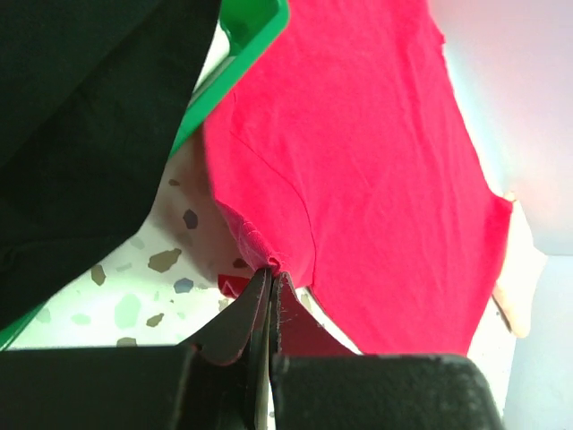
### Depth estimate for pixel [66, 205], please.
162 millimeters from the camera.

### How much distance lies between pixel [158, 98] and pixel [222, 381], point to point?
169 millimeters

### pixel [222, 381] vs pixel [158, 98], which is further away
My answer is pixel [158, 98].

